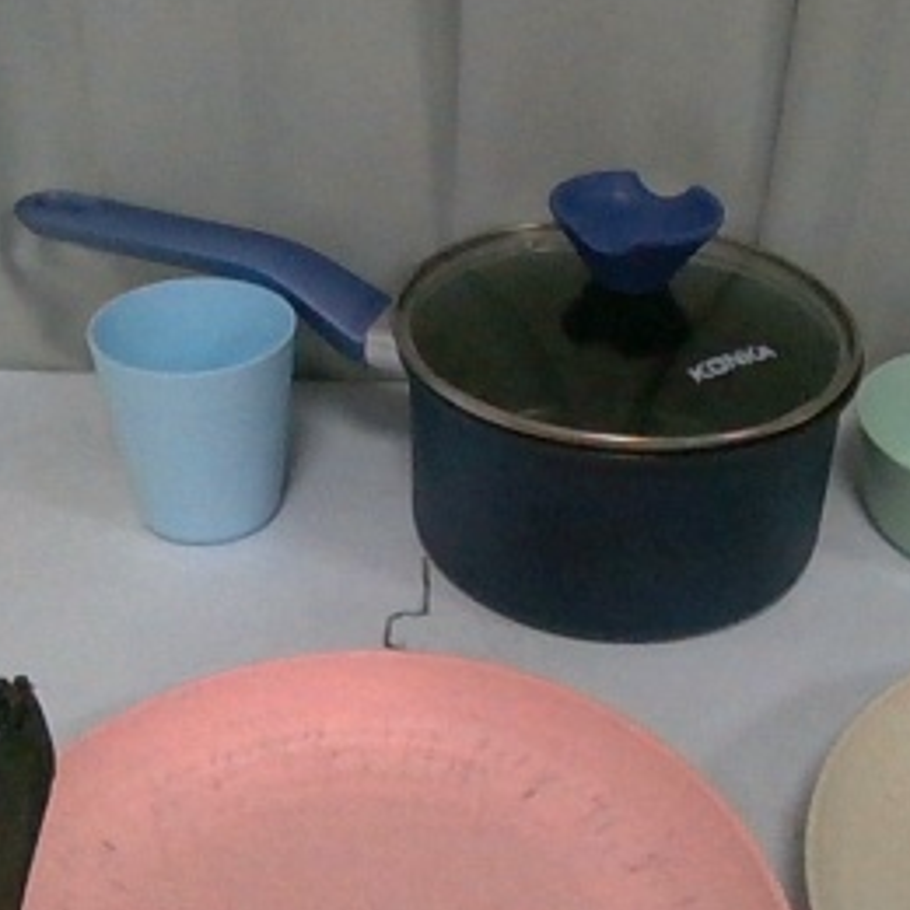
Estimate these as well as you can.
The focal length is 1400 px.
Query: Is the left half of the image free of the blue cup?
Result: no
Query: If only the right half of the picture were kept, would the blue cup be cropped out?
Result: yes
